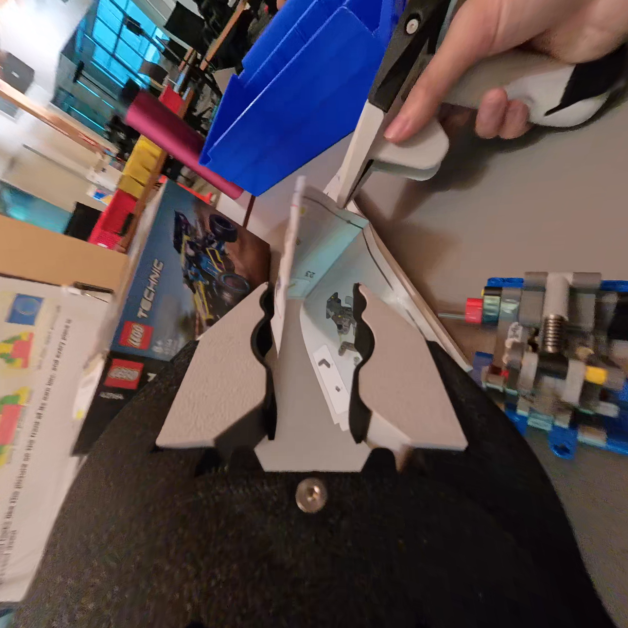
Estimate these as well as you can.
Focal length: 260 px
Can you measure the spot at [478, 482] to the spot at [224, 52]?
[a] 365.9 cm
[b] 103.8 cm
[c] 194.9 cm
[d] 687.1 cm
a
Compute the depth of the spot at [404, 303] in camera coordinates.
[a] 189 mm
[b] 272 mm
a
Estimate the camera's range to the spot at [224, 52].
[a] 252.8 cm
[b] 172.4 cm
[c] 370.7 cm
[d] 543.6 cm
a
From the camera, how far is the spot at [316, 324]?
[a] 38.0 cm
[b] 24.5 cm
b
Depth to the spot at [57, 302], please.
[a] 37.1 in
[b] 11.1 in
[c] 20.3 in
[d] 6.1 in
b
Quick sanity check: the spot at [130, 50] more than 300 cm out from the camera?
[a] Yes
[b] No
a
